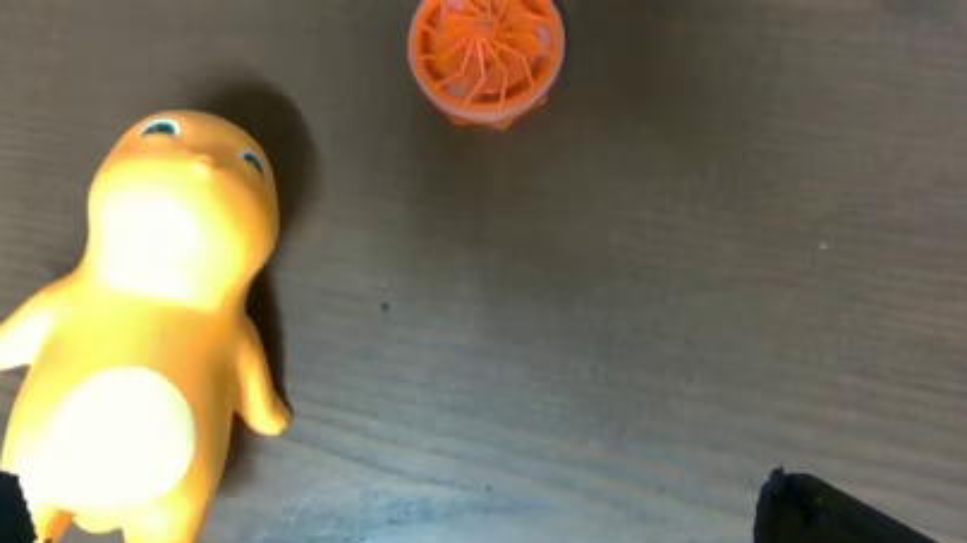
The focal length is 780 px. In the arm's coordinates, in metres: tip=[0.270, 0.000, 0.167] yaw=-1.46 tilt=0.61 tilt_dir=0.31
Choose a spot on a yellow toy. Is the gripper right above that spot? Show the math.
Yellow toy: at (135, 343)
Where the gripper would land: (448, 410)
Offset right in the image ≈ -0.088 m
Offset up in the image ≈ 0.022 m
Image right, in the arm's axes = (cos(yaw), sin(yaw)) = (cos(-1.46), sin(-1.46)) = (0.111, -0.994)
Image up, in the arm's axes = (-sin(yaw), cos(yaw)) = (0.994, 0.111)
Move = offset right × image right + offset up × image up = -0.088 × (0.111, -0.994) + 0.022 × (0.994, 0.111) = (0.012, 0.090) m
Goal = tip + move = (0.270, 0.000) + (0.012, 0.090) = (0.282, 0.090) m
Distance to move = √(0.012² + 0.090²) = 0.091 m
Lined up (within 0.02 m)? 0.091 ≥ 0.02, so no
